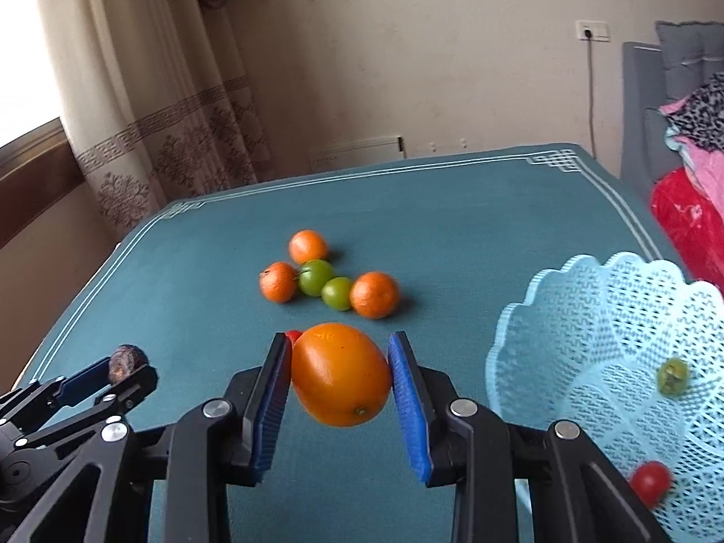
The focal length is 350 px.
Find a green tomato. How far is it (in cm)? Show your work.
Location: (316, 274)
Endpoints: (302, 291), (325, 261)
Apparent size = √((325 − 302)² + (291 − 261)²) = 38 px
True size ≈ 3.5 cm
Distance from the camera = focal length × true size / apparent size = 350 × 3.5 / 38 = 32.2 cm
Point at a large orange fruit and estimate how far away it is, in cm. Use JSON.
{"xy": [338, 371], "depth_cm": 11.0}
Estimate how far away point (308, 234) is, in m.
0.36
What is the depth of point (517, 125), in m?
1.32
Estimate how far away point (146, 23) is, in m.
0.67
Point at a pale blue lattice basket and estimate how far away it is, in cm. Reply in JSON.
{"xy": [581, 350], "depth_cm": 19.8}
